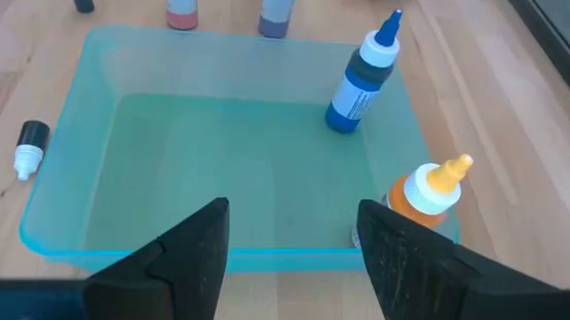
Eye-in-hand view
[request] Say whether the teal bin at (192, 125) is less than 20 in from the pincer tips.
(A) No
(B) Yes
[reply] B
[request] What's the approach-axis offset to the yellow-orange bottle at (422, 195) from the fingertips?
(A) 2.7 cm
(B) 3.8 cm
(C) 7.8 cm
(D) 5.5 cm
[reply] C
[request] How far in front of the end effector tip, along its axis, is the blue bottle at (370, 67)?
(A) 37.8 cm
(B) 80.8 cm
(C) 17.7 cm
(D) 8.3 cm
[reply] C
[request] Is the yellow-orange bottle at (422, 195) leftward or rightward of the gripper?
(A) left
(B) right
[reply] B
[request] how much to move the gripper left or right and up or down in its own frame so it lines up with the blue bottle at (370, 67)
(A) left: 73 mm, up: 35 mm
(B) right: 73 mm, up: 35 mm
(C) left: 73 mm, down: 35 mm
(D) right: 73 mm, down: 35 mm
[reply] B
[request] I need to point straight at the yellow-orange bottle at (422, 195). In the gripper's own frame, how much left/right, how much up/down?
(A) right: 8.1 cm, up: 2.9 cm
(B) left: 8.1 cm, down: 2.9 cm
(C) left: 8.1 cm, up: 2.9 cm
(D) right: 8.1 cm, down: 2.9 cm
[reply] D
